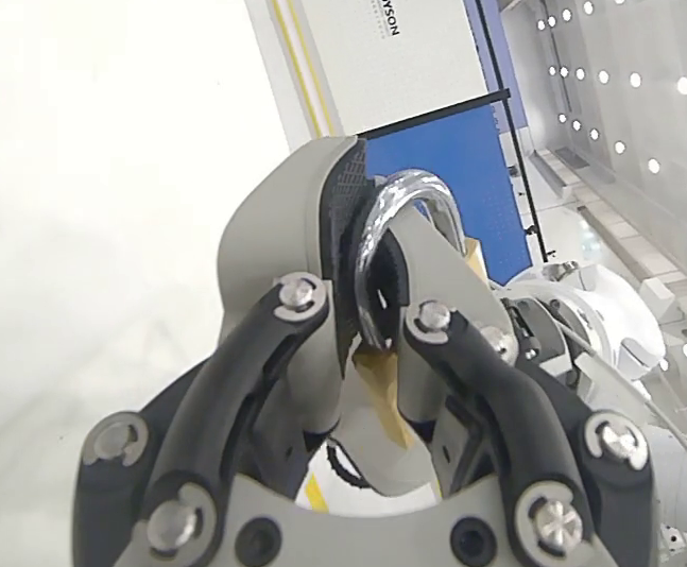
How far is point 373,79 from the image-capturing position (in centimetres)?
288.6

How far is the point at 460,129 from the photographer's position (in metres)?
2.91

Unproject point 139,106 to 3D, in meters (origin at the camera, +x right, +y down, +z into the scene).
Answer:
(-0.157, -0.134, 0.378)

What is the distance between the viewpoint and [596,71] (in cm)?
1037.3

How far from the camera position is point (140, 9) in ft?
1.28

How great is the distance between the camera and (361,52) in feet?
9.29

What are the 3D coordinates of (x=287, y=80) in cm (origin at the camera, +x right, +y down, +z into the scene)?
(-32.1, -112.7, 271.9)

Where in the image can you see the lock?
(396, 193)

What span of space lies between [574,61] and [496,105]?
31.094 ft

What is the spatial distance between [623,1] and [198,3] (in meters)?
11.35

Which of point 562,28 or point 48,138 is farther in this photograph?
point 562,28

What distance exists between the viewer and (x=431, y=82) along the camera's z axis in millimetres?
2819

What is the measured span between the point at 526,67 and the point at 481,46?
8.91 m

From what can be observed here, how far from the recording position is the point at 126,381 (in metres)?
0.34

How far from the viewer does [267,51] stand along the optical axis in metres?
2.49

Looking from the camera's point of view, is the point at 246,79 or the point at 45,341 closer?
the point at 45,341

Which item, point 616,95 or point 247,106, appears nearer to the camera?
point 247,106

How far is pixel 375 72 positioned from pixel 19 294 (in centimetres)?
290.8
